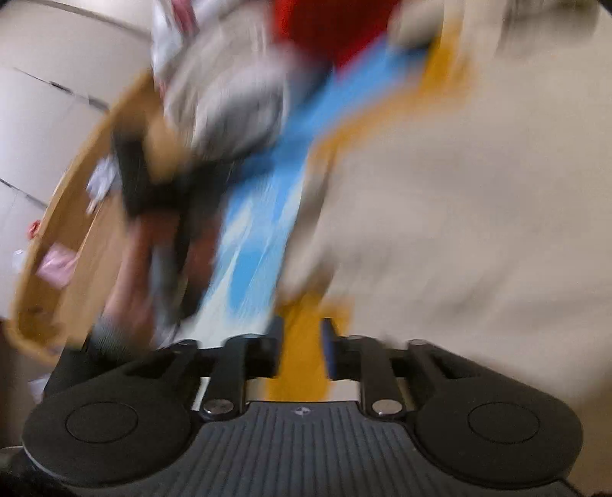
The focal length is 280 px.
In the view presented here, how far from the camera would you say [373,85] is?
0.389 m

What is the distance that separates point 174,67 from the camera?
685 millimetres

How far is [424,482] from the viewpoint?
0.033 meters

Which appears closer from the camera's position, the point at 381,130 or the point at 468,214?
the point at 468,214

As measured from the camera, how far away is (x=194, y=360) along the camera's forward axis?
0.253 feet

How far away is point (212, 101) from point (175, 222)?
66.6 cm

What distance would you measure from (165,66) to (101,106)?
1.628 feet

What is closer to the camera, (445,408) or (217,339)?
(445,408)

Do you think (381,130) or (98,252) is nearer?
(381,130)

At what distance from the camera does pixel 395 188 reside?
20.4cm

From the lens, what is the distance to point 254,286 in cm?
45.1

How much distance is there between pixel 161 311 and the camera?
22.0 centimetres

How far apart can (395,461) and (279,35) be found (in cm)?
74.8

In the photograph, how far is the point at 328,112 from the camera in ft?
1.647

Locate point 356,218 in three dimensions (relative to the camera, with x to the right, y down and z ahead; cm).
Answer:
(4.4, -3.0, 22.5)

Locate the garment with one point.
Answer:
[300, 367]

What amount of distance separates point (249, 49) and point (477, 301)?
0.732 metres

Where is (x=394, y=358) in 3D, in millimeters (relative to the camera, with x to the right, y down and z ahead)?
(29, 32, 83)
